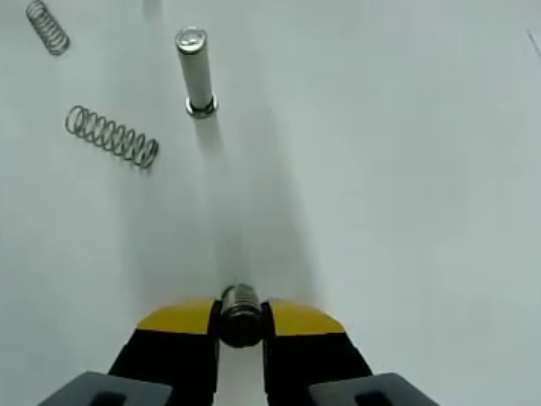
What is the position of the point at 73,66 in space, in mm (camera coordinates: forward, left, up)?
(156, 118, 80)

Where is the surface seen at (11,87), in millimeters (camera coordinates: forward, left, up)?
(148, 166, 70)

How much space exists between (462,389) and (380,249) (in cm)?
12.2

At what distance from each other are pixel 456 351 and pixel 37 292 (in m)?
0.243

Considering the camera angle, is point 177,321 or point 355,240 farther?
point 355,240

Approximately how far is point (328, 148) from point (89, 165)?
0.418 ft

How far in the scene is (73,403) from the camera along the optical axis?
0.046 m

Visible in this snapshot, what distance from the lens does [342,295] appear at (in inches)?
6.19

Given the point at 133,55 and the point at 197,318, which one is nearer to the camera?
the point at 197,318

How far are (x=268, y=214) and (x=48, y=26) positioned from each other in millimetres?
193

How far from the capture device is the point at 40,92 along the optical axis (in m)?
0.151

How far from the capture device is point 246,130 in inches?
6.42

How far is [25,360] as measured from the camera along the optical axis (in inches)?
5.06

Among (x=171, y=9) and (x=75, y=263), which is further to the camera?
(x=171, y=9)

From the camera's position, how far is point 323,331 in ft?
0.299

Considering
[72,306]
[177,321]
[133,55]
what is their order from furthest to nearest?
[133,55] → [72,306] → [177,321]

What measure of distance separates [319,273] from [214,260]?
52 millimetres

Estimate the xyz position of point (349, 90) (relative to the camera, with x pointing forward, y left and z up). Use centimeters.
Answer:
(17.4, -4.7, 6.3)

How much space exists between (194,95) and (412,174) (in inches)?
4.94

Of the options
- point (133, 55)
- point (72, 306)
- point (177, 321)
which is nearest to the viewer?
point (177, 321)

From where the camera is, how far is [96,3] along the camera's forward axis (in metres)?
0.164

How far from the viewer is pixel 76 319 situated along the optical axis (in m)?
0.138

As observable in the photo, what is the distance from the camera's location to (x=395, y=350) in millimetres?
156
